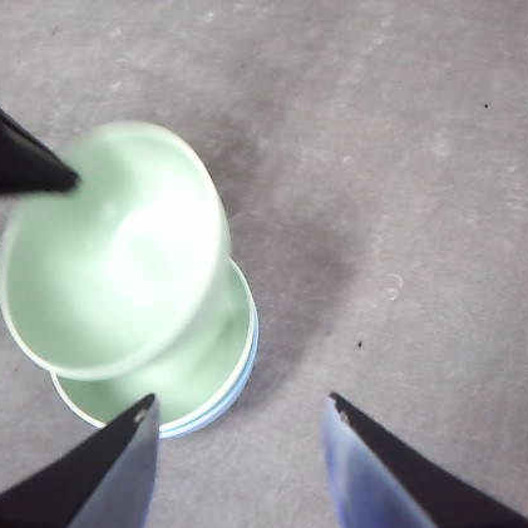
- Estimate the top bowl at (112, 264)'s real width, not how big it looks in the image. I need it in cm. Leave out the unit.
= 13.6
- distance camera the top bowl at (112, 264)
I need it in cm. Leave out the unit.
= 34.8
